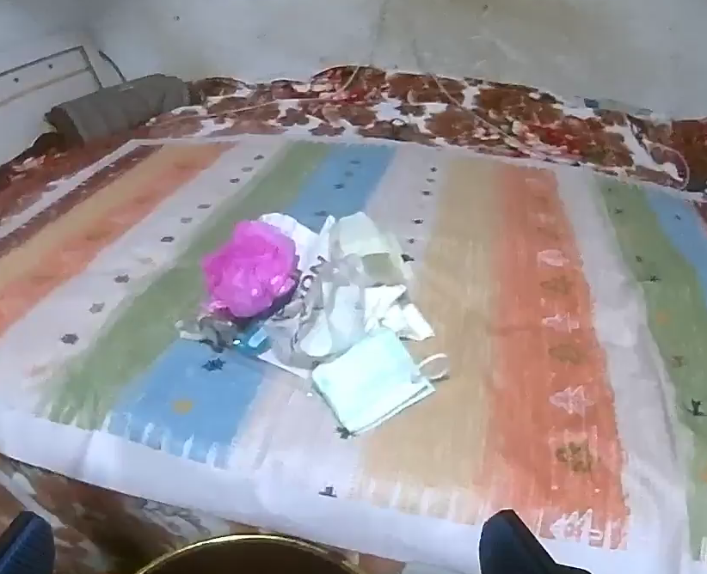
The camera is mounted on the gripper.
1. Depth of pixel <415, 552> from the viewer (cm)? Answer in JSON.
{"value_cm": 35.7}
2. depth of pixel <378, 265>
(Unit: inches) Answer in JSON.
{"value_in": 20.9}
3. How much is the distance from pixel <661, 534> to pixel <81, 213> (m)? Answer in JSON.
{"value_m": 0.940}
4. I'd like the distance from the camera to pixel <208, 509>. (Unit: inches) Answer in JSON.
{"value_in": 15.4}
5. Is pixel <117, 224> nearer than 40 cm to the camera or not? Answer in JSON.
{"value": false}
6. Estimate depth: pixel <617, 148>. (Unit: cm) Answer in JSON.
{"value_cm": 108.8}
